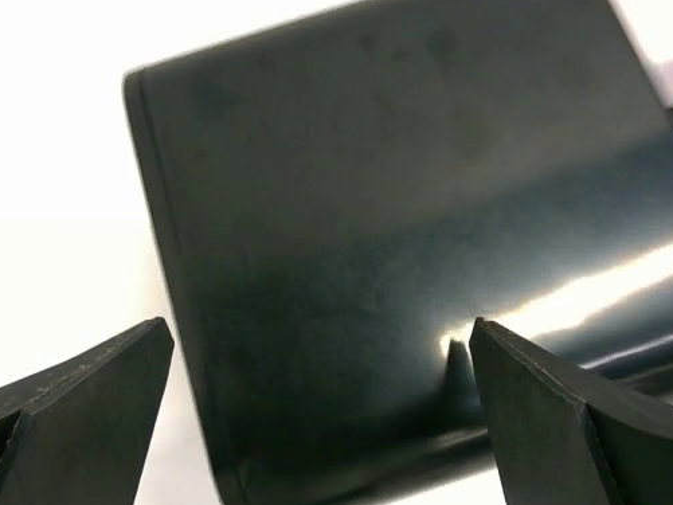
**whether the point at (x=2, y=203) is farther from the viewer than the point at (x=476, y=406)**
yes

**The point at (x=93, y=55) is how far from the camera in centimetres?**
Depth: 42.9 cm.

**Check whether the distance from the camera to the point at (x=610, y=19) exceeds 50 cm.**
no

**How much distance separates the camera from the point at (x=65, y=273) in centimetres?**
It's roughly 38.0 cm from the lens.

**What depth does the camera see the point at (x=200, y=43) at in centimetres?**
Around 42.4 cm.

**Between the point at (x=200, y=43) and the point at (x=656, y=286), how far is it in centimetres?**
They're about 37.6 cm apart.

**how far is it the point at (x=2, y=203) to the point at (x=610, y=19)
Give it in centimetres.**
Best guess: 41.2 cm.

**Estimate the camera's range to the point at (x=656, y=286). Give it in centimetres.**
17.1 cm or so.

